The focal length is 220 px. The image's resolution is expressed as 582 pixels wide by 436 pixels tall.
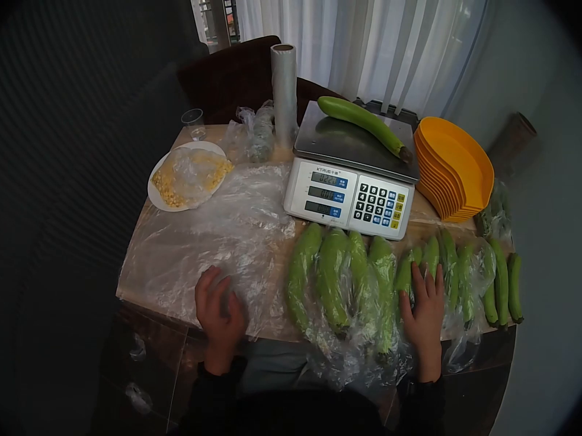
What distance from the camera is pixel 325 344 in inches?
14.23

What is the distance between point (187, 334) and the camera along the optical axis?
1025 mm

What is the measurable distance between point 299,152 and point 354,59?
1614 millimetres

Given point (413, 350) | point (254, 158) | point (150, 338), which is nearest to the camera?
point (413, 350)

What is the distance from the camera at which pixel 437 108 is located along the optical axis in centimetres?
156.3

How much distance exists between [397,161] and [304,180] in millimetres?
216

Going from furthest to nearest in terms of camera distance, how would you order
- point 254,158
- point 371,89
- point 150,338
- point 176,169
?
1. point 371,89
2. point 150,338
3. point 254,158
4. point 176,169

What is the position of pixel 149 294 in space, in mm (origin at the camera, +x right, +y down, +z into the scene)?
(-327, 176, 422)

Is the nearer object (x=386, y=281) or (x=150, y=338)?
(x=386, y=281)

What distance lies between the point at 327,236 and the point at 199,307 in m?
0.287

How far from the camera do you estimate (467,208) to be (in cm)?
41.8

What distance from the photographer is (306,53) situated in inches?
58.79

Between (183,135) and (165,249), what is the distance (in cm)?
37.4

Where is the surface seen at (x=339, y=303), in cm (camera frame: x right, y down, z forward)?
(9.0, 15.8, 38.5)

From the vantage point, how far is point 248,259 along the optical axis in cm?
46.9

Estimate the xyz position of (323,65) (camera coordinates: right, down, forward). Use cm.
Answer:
(29.0, -130.9, 158.4)

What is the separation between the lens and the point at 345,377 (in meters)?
0.329

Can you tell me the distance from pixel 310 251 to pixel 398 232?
0.206 metres

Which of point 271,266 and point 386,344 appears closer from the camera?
point 386,344

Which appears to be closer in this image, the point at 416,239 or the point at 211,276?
the point at 211,276

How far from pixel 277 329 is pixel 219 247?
0.218 metres

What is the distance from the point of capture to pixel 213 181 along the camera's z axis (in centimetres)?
54.1

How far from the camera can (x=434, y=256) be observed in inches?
16.55
